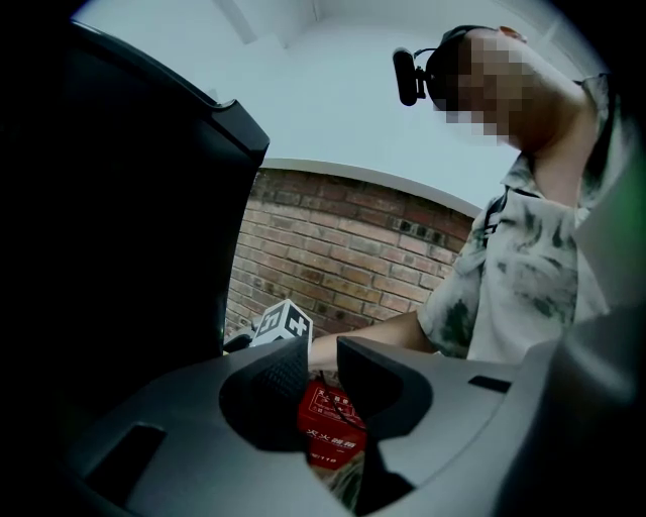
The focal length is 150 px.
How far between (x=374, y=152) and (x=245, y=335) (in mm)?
597

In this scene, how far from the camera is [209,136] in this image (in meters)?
0.07

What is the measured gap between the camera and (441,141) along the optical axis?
35.8cm

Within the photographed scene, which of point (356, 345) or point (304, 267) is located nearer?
point (356, 345)

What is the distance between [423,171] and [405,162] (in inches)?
2.49

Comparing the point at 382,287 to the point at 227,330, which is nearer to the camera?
the point at 382,287

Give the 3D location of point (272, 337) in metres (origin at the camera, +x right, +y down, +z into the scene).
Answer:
(-0.065, 0.099, 0.177)

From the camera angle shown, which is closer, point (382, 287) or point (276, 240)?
point (382, 287)

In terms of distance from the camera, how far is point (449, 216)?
19.53 inches

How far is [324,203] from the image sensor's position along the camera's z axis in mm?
608

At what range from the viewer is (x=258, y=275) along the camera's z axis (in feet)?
2.24

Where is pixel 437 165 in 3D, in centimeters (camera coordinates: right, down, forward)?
(36.4, -30.3, 37.1)

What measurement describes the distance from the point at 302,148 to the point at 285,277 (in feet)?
1.68

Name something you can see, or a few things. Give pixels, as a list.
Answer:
- red box [330,422]

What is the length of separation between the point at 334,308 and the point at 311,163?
562 millimetres

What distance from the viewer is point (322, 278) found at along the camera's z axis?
61.8 centimetres

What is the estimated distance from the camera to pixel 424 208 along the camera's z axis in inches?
20.45

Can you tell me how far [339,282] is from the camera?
603 mm
